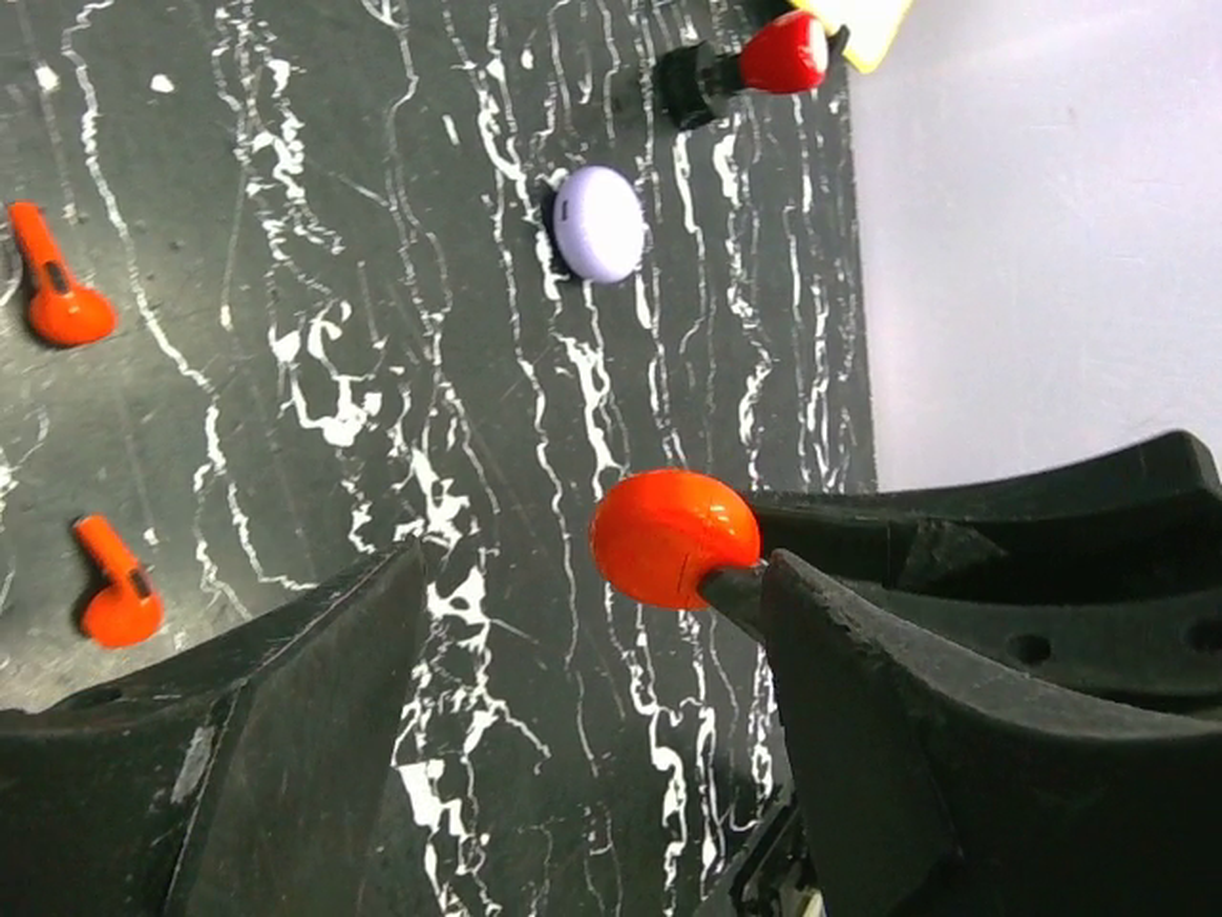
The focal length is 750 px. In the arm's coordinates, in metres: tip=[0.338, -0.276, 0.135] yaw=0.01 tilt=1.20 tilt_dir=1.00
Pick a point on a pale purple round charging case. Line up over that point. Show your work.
Pale purple round charging case: at (596, 220)
Going straight down, the gripper lands at: (266, 531)
Offset right in the picture ≈ 0.133 m
Offset up in the picture ≈ 0.124 m
Picture right, in the arm's axes = (cos(yaw), sin(yaw)) = (cos(0.01), sin(0.01)) = (1.000, 0.010)
Picture up, in the arm's axes = (-sin(yaw), cos(yaw)) = (-0.010, 1.000)
Move = offset right · picture right + offset up · picture up = 0.133 · (1.000, 0.010) + 0.124 · (-0.010, 1.000) = (0.132, 0.125) m
Goal = tip + move = (0.338, -0.276) + (0.132, 0.125) = (0.470, -0.151) m
Length of the move = √(0.132² + 0.125²) = 0.182 m
Already lined up (within 0.02 m)? 0.182 ≥ 0.02, so no
